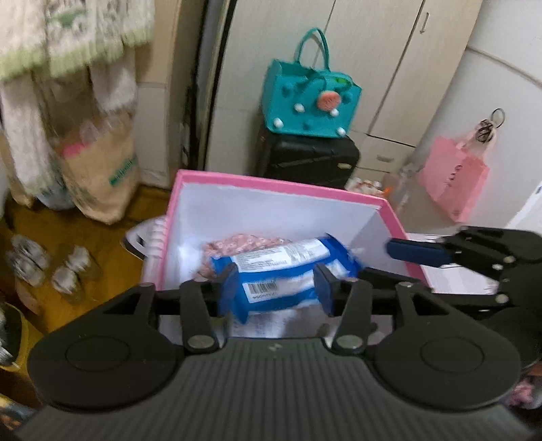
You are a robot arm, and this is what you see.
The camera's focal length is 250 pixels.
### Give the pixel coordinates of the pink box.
column 271, row 181

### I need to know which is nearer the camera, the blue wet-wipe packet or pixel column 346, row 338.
pixel column 346, row 338

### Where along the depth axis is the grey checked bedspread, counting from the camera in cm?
not visible

